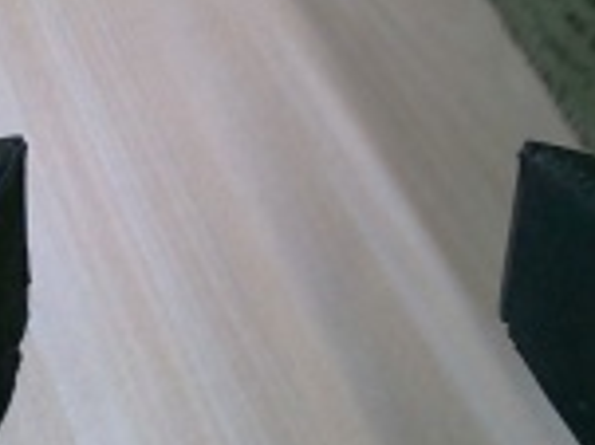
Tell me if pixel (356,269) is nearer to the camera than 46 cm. yep
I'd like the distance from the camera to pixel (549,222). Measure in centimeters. Maybe 10 cm.
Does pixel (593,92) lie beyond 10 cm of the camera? yep
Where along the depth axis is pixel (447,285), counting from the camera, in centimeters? Roughly 20 cm.
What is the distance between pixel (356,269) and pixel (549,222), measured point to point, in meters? Roughly 0.11 m.
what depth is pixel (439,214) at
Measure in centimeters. Roughly 20 cm.
